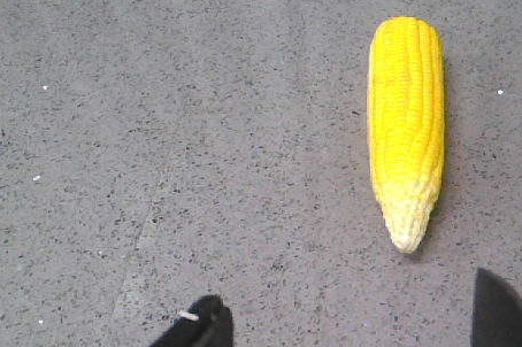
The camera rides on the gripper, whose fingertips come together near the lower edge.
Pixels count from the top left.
Are the gripper and the corn located at <408, 121> aligned to within 2 cm? Reply YES or NO. -> NO
Would the gripper still be short of the corn located at <408, 121> after advancing 9.7 cm in the direction it points? Reply YES or NO. -> YES
